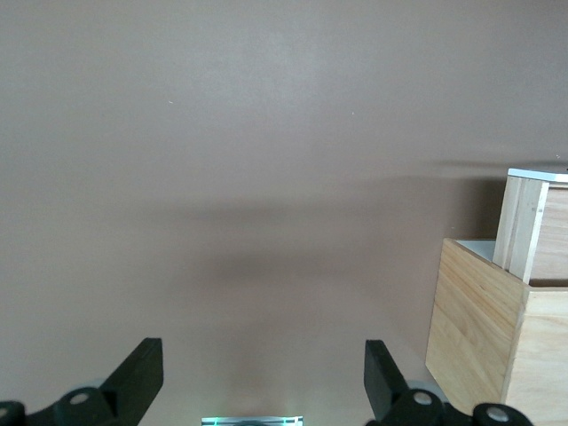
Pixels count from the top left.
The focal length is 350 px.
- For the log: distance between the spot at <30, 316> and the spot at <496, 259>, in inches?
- 29.5 in
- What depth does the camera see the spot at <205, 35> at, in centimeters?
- 49.3 cm
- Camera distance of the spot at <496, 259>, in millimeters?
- 480 mm
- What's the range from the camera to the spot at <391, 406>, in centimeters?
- 10.8 cm
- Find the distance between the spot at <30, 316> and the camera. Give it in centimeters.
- 58.3 cm
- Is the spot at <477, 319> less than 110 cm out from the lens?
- Yes
